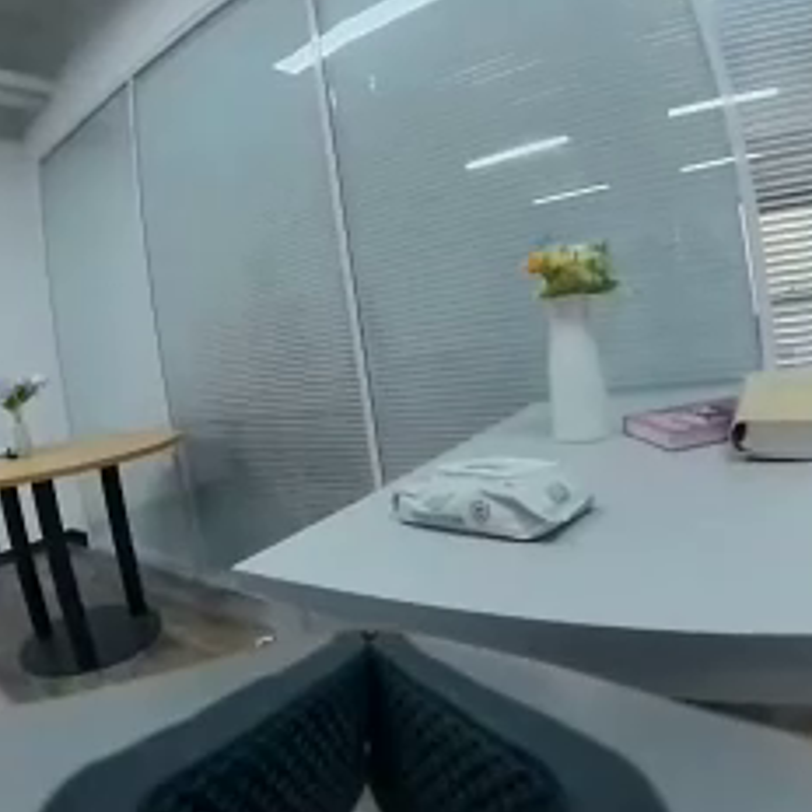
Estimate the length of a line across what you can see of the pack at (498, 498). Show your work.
Physical size: about 20.4 cm
Opposite edges: (393, 498), (589, 498)
Size in the image = 589 - 393 = 196 px
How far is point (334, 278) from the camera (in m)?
1.68
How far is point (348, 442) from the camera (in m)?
1.74
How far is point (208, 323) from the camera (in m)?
2.07
